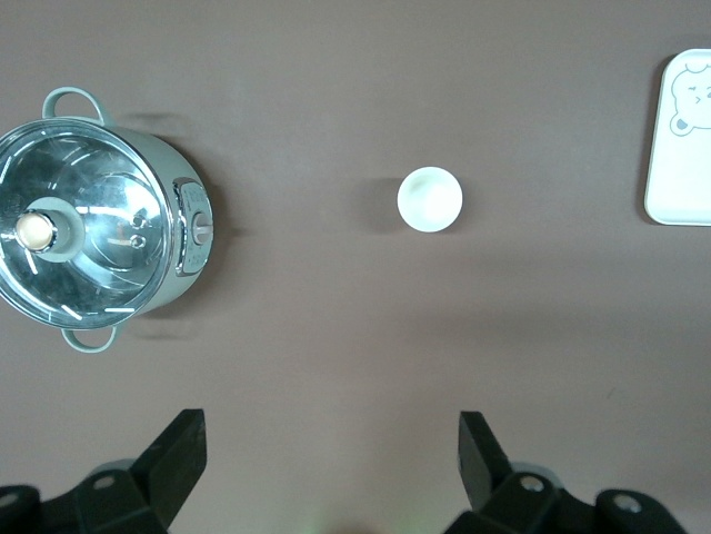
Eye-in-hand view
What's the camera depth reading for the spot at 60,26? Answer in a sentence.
The distance between the camera and the spot at 60,26 comes out to 57.9 centimetres.
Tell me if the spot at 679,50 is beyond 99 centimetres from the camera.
No
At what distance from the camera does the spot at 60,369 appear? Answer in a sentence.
The spot at 60,369 appears at a camera distance of 66.3 centimetres.
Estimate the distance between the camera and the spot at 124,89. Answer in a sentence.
Along the camera's viewing axis, the spot at 124,89 is 58.9 centimetres out.
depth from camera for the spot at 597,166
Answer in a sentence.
In camera coordinates, the spot at 597,166 has a depth of 57.7 centimetres.
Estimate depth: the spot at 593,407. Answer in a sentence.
The picture puts the spot at 593,407 at a depth of 63.3 centimetres.
